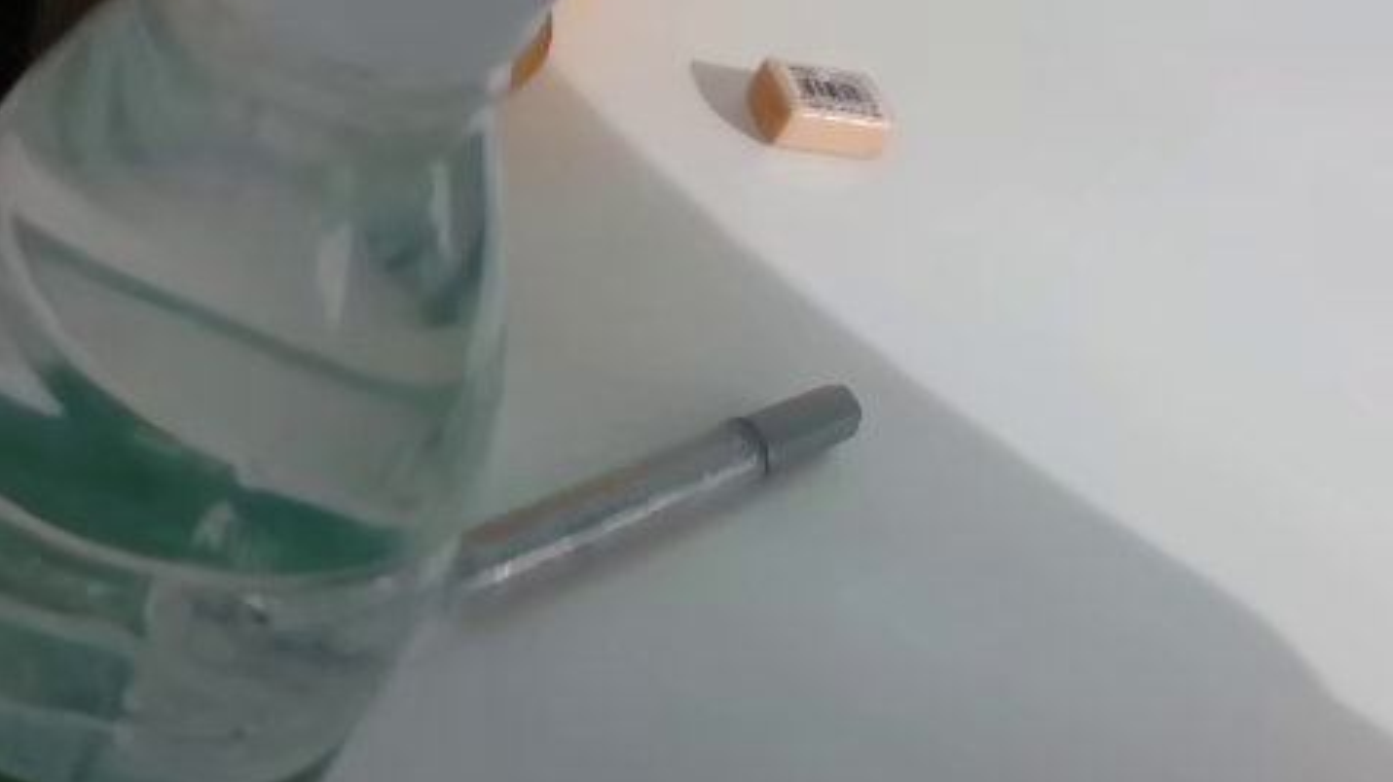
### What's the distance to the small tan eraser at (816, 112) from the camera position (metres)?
0.435 metres.

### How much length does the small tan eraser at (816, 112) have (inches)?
1.4 inches.

